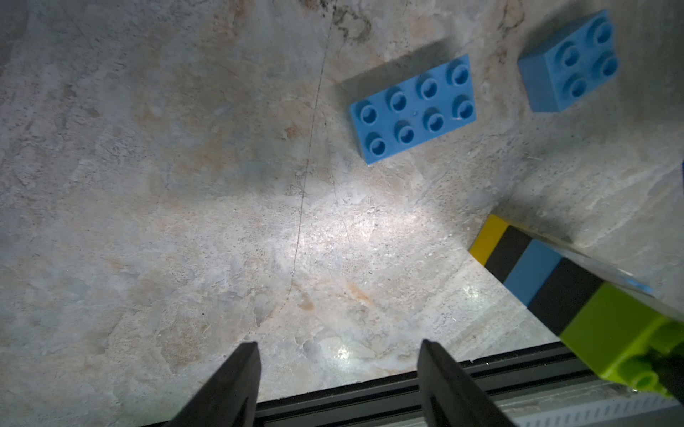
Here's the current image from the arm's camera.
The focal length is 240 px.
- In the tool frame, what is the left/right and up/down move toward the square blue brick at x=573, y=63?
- 119 mm right; 99 mm up
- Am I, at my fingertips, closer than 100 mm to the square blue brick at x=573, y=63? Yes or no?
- no
